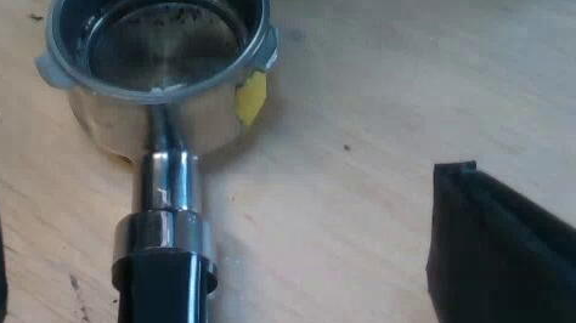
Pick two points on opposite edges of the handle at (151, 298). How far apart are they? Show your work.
Real span ≈ 2.0 cm
Edges: (120, 298), (207, 298)
Span in pixels = 207 − 120 = 87 px
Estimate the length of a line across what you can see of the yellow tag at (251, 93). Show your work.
Real span ≈ 1.4 cm
Edges: (239, 118), (262, 73)
Span in pixels = √((262 − 239)² + (118 − 73)²) = 51 px
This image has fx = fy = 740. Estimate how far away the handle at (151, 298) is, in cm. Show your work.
Depth = focal length × real span / span in pixels = 740 × 2.0 / 87 = 17.0 cm
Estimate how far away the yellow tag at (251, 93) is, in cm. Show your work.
Depth = focal length × real span / span in pixels = 740 × 1.4 / 51 = 20.3 cm
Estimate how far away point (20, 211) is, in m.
0.208
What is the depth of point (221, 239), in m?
0.202
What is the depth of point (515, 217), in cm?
8.7
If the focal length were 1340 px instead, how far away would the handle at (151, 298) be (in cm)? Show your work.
Depth = focal length × real span / span in pixels = 1340 × 2.0 / 87 = 30.8 cm
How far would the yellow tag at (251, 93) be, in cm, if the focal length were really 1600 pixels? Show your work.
Depth = focal length × real span / span in pixels = 1600 × 1.4 / 51 = 43.9 cm
